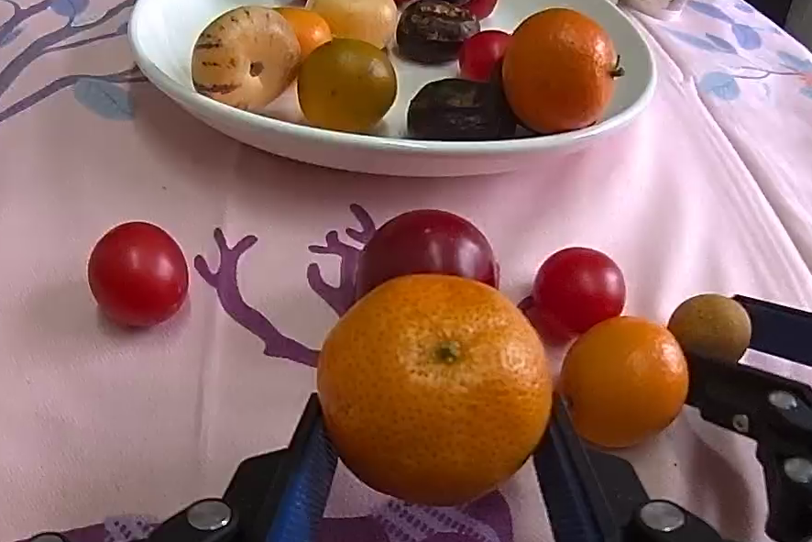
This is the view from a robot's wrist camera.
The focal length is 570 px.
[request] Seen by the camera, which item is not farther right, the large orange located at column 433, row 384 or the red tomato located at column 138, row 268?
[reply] the red tomato
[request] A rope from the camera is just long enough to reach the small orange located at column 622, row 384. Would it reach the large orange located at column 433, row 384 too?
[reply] yes
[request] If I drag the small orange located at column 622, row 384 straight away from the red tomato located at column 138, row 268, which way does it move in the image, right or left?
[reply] right
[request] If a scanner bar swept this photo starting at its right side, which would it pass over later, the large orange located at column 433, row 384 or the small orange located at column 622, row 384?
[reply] the large orange
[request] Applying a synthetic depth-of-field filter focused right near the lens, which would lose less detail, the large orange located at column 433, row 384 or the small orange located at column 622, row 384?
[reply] the large orange
